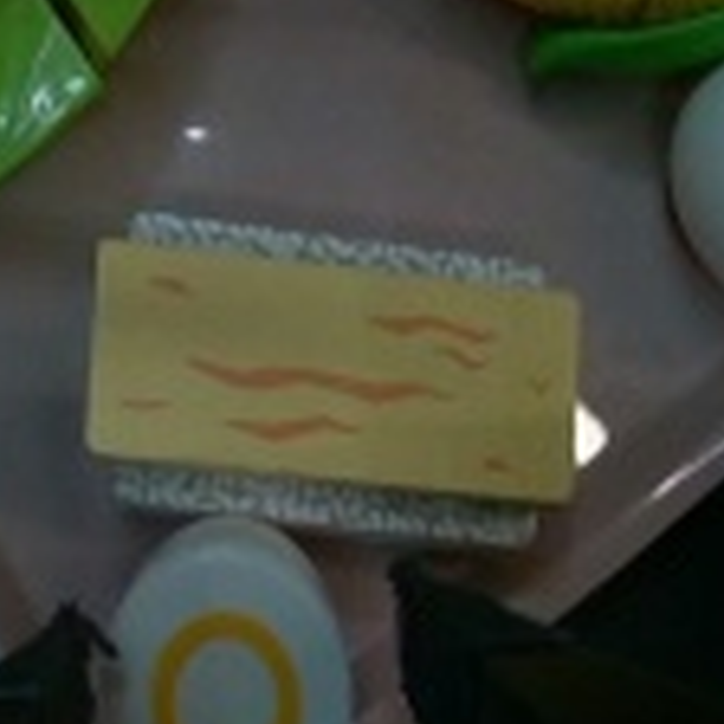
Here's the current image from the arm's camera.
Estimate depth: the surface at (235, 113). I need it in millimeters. The camera is 207 millimeters from the surface at (235, 113).
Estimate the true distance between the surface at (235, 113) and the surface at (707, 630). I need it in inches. I get 4.8 inches.
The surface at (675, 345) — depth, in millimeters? The surface at (675, 345) sits about 216 millimeters away.
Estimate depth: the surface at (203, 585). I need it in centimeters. Its depth is about 16.0 centimeters.
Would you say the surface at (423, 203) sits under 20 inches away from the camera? yes
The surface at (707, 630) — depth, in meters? Roughly 0.209 meters from the viewpoint.
